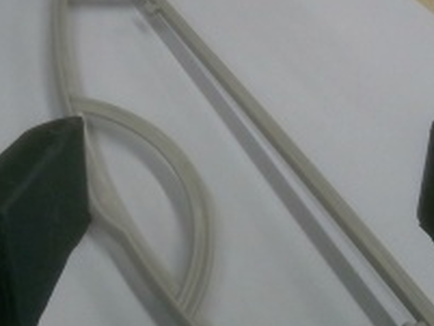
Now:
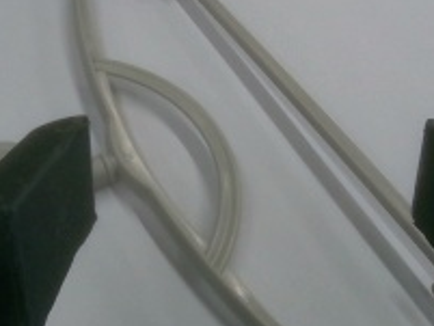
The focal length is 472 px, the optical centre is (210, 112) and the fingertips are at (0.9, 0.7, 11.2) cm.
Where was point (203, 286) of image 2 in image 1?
out of view
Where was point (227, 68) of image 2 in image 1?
[205, 102]
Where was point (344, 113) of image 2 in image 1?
[320, 147]
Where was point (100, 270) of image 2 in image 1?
[72, 317]
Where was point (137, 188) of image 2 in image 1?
[110, 229]
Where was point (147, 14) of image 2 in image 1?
[127, 48]
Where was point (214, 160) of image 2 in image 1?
[187, 196]
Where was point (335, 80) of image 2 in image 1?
[312, 114]
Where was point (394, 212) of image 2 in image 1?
[366, 252]
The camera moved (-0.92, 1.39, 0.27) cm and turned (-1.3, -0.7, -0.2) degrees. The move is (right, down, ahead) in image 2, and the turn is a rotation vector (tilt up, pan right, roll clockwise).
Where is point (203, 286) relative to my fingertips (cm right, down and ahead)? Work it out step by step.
Match in image 1: out of view, so can't triangulate
Depth by eye ≈ 18.5 cm
Right of the camera = (x - centre x) · depth / focal length = (203 - 210) · 18.5 / 472 = -0.3 cm
Down from the camera = (y - centre y) · depth / focal length = (286 - 112) · 18.5 / 472 = 6.8 cm
Offset = (right, down, depth) - fingertips = (-0.3, 6.8, 18.5) - (0.9, 0.7, 11.2) = (-1.2, 6.1, 7.3) cm
Between the fingers? no
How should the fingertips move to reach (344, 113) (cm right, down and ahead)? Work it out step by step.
Match in image 1: (320, 147)
Lens distortion: small
Corrected for the turn = (320, 147) rotated by (1.3, 0.7, 0.2) degrees = (326, 137)
Parallax in y = 137 - 113 = 24 px
Pixels from centre = 137 - 112 = 25 px
Depth = (focal length · move down - pixels from centre · move ahead) / parallax = (472 · 1.39 - 25 · 0.27) / 24 = (656.08 - 6.75) / 24 = 649.33 / 24 = 27.1 cm
Right of the camera = (x - centre x) · depth / focal length = (344 - 210) · 27.1 / 472 = 7.7 cm
Down from the camera = (y - centre y) · depth / focal length = (113 - 112) · 27.1 / 472 = 0.1 cm
Offset = (right, down, depth) - fingertips = (7.7, 0.1, 27.1) - (0.9, 0.7, 11.2) = (6.8, -0.6, 15.9) cm
Between the fingers? no
